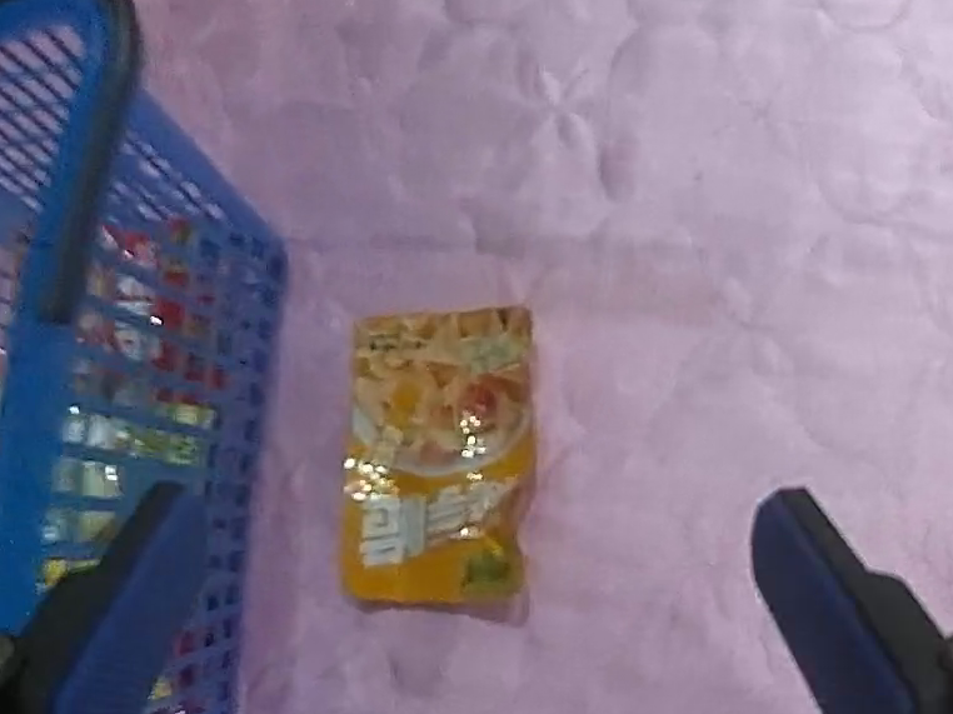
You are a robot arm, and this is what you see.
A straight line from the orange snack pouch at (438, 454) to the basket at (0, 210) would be 211 millimetres long.
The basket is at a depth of 276 millimetres.
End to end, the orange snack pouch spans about 94 millimetres.
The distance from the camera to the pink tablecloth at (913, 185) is 220 millimetres.
